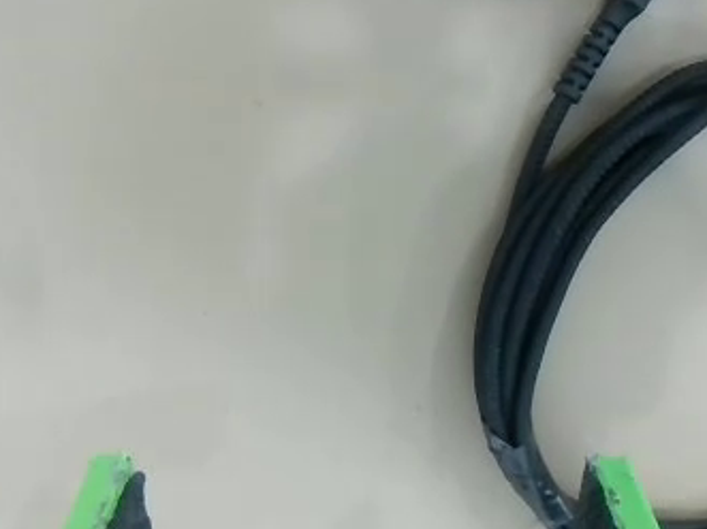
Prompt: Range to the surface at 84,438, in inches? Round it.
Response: 8 in

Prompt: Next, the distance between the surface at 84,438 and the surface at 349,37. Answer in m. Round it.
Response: 0.12 m

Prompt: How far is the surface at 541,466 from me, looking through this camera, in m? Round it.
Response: 0.19 m

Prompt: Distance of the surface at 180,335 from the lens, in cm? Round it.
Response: 18 cm

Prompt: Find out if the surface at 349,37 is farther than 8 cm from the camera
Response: yes

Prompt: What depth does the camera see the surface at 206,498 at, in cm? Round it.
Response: 20 cm

